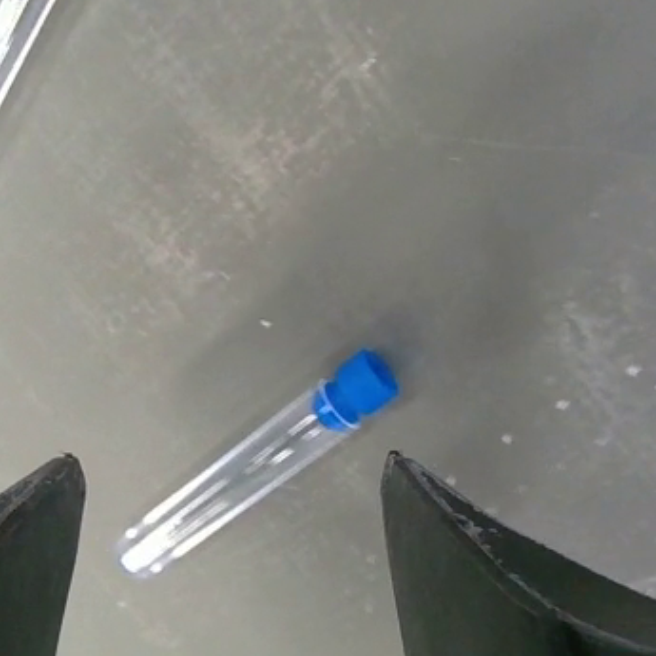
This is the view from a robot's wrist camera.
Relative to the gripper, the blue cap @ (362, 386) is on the right.
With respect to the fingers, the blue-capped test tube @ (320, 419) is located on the right.
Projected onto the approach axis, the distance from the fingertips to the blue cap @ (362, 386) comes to two centimetres.
